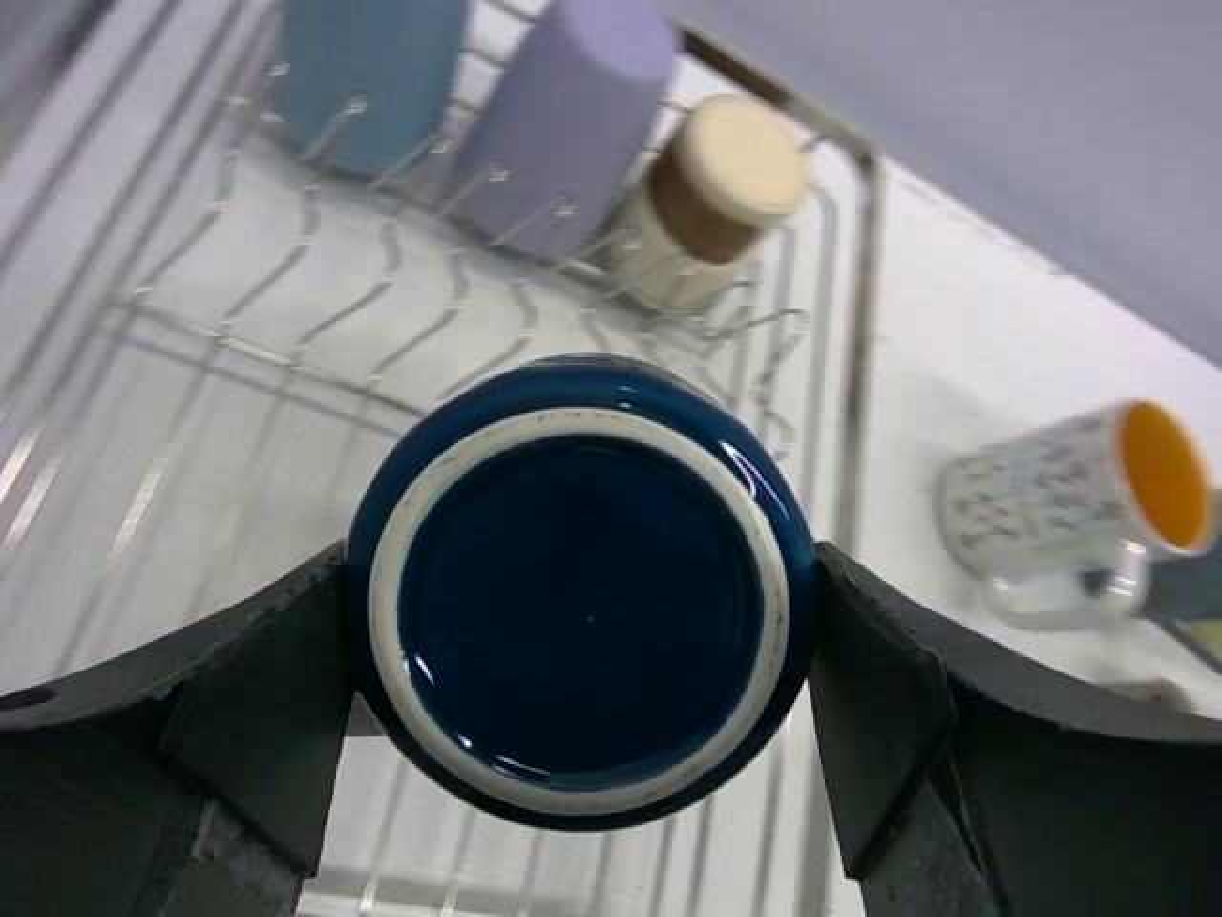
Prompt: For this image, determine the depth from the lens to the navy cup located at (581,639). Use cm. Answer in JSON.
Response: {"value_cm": 12.3}

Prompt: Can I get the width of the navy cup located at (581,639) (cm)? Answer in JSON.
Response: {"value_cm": 7.7}

